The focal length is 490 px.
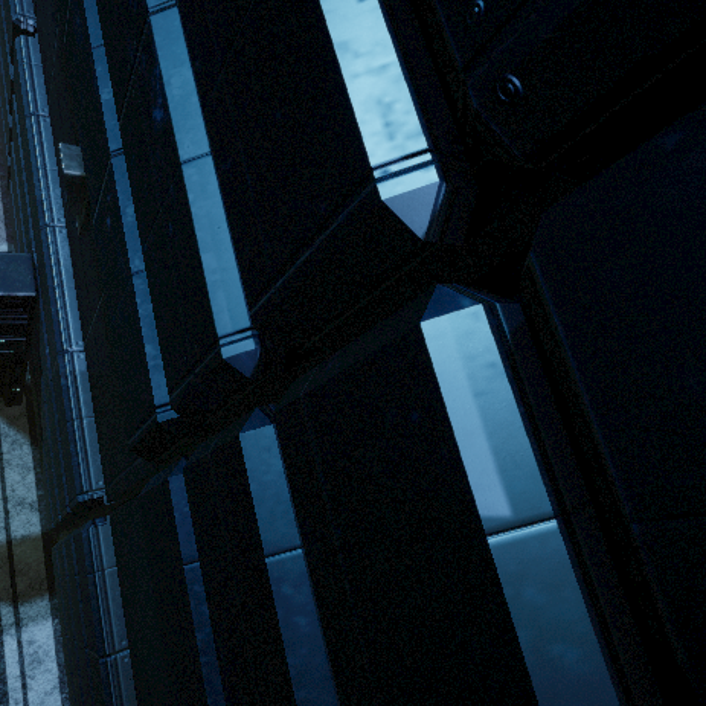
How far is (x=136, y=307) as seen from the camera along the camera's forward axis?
2.62 meters

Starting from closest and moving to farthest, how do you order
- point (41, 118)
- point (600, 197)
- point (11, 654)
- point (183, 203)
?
point (600, 197), point (183, 203), point (41, 118), point (11, 654)

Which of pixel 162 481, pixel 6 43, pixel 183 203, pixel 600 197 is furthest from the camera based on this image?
pixel 6 43

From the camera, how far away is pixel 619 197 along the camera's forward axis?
64 centimetres

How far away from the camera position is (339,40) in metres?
1.12

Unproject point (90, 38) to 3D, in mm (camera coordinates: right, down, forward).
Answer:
(-1563, -1876, 3041)

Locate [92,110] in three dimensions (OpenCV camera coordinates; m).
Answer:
(-1.61, -1.50, 3.13)

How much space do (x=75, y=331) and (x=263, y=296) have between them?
4.72m

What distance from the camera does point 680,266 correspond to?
0.59 meters

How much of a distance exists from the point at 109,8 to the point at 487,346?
2.91 metres

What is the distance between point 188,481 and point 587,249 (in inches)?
75.8

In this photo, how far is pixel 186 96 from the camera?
2010 millimetres

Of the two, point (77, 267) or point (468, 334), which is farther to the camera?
point (77, 267)

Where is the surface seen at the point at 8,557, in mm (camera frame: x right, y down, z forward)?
(-6215, 3708, 8991)

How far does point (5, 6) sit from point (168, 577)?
822cm

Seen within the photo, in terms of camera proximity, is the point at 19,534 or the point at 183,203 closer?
the point at 183,203

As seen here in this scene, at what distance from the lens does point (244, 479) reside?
1.66 m

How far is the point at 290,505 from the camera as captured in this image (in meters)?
1.59

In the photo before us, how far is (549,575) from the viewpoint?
82 centimetres

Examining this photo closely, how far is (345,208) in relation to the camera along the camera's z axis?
1122mm

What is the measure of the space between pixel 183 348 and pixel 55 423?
4.76 m

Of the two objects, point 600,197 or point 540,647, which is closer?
point 600,197

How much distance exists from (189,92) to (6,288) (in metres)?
5.34
